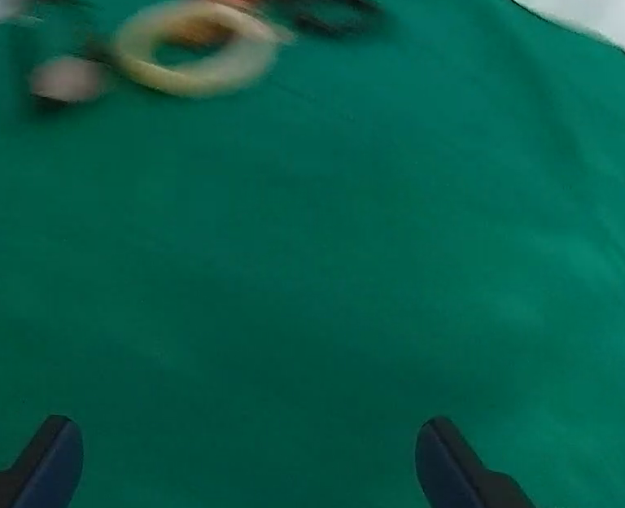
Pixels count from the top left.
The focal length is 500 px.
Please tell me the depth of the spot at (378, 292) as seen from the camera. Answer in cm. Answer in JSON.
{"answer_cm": 18.7}
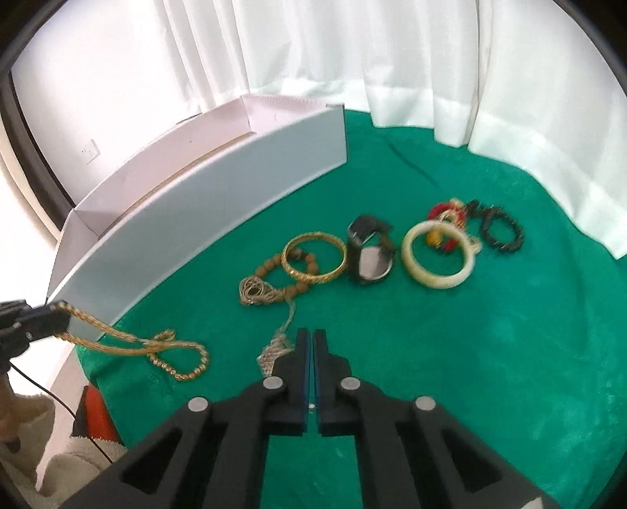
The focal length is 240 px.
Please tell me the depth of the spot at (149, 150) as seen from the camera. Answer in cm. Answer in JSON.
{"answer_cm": 35.5}
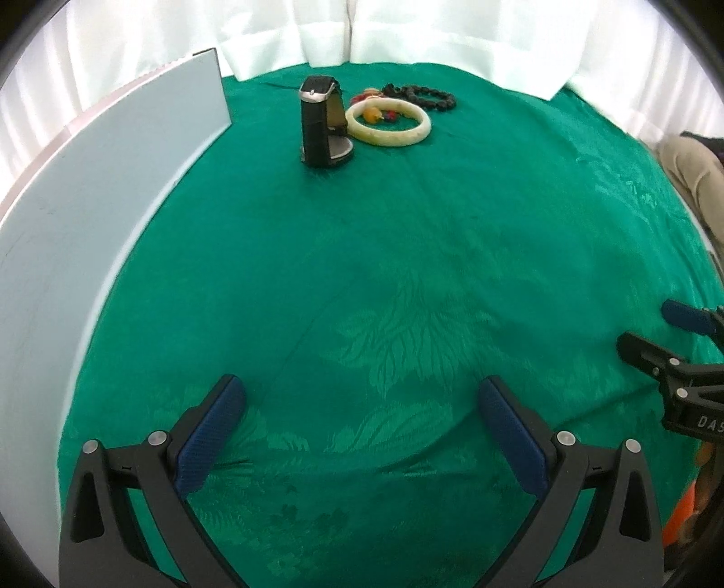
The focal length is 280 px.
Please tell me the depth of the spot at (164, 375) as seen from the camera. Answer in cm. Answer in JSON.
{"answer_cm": 11.2}
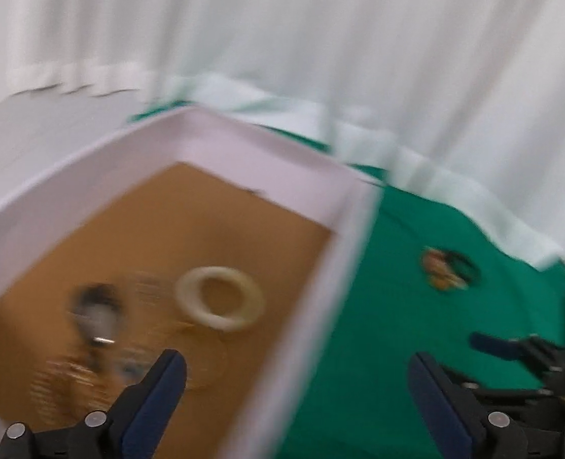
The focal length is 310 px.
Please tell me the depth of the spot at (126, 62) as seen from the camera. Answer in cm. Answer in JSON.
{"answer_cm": 65.9}
